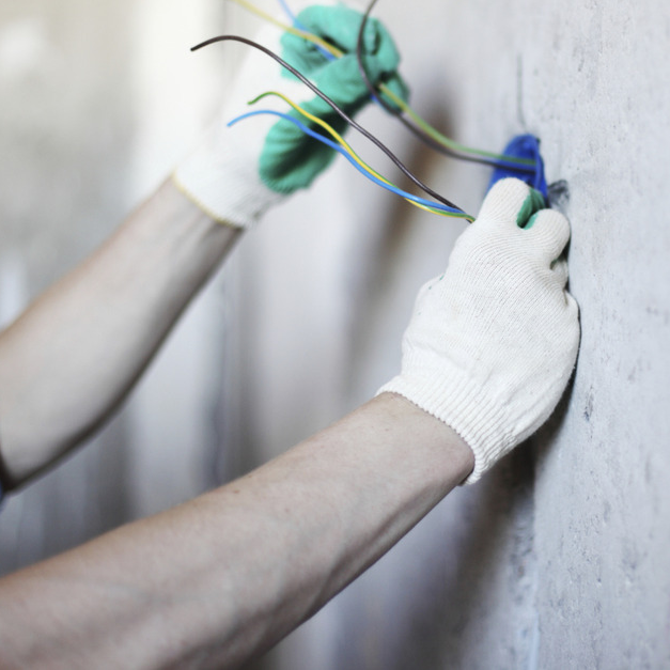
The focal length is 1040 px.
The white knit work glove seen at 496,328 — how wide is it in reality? 9.6 cm
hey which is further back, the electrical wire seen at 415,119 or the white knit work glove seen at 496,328 the electrical wire
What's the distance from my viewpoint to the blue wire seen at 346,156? 65.2 cm
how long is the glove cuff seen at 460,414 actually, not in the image 7.5 cm
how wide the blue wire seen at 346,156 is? 0.3 cm
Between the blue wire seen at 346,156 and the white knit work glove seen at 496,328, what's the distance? 14.3 cm
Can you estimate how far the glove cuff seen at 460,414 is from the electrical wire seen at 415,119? 24.9 cm
